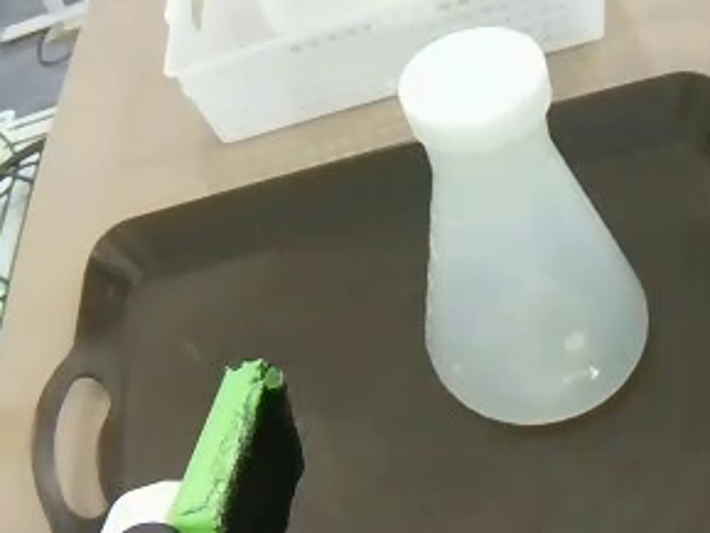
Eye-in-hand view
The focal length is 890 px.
Who is nearer to the camera, the spot at (264, 25) or the spot at (202, 79)? Answer in a sentence. Answer: Of the spot at (264, 25) and the spot at (202, 79), nearest the camera position is the spot at (202, 79).
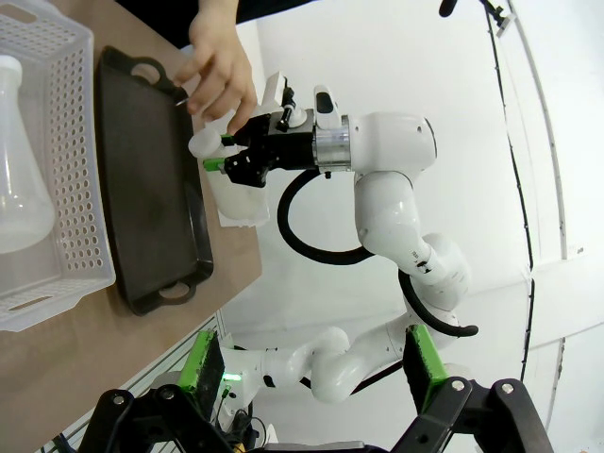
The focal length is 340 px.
Who is nearer to the camera, the spot at (247, 372) or the spot at (483, 25)? Answer in a sentence. Answer: Of the spot at (247, 372) and the spot at (483, 25), nearest the camera position is the spot at (247, 372).
